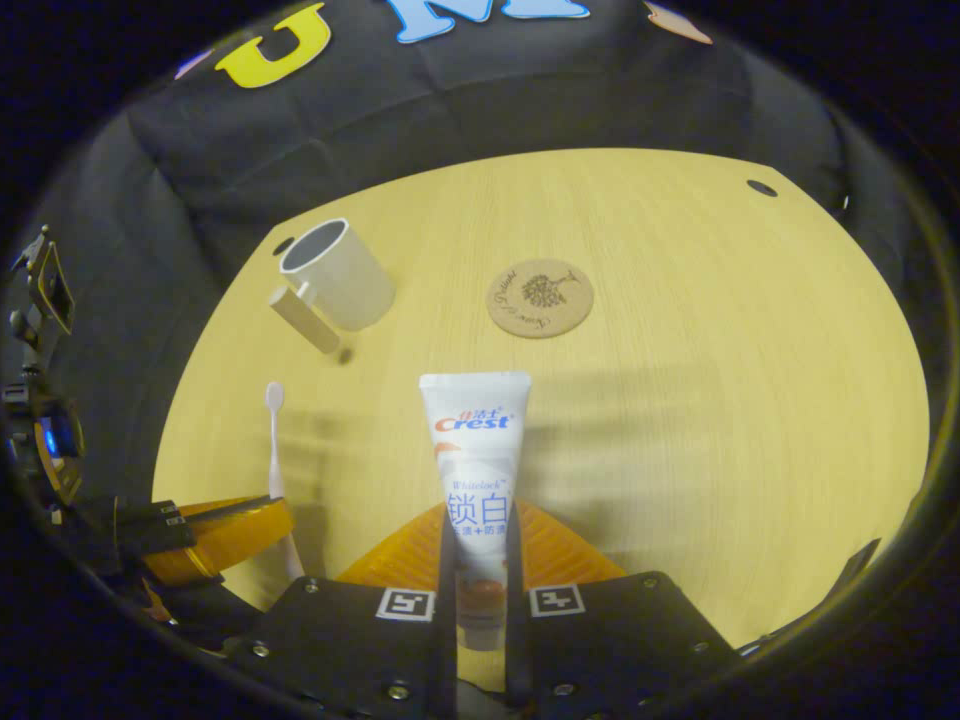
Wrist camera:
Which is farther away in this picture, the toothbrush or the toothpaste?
toothbrush
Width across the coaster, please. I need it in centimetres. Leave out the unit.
9.2
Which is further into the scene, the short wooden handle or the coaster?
coaster
